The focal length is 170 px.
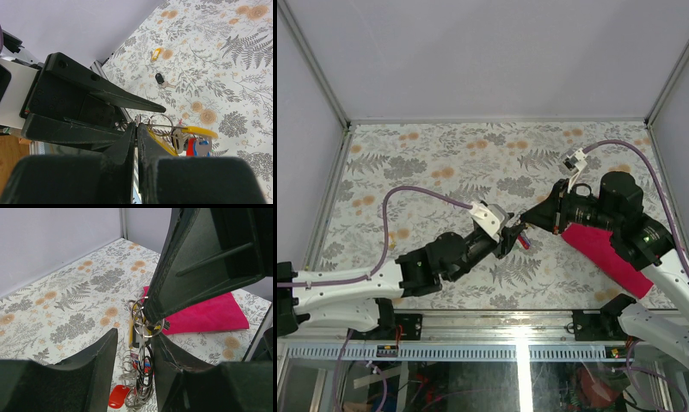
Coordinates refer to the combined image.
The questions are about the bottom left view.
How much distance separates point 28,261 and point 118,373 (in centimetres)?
52.9

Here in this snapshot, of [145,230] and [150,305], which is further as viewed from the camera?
[145,230]

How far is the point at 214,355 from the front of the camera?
1.386 feet

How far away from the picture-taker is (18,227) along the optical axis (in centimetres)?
53.0

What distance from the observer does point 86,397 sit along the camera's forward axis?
0.063 meters

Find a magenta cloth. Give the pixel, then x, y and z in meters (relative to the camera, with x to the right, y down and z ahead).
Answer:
(204, 314), at (0.200, 0.007, 0.490)

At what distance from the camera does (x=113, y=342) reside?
122 millimetres

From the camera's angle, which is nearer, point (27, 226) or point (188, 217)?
point (188, 217)

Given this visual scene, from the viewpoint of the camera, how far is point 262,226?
0.305ft

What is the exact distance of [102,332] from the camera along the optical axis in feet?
1.551

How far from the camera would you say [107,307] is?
1.758ft

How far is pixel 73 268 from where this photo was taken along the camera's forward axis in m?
0.680

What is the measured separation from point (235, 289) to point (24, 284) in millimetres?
710

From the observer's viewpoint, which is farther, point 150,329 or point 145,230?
point 145,230

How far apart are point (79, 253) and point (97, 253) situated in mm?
81

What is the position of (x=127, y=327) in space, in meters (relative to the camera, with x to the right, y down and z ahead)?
(-0.030, 0.045, 0.484)

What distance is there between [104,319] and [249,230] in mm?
445

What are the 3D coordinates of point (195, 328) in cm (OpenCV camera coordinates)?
(16.2, 4.5, 46.5)
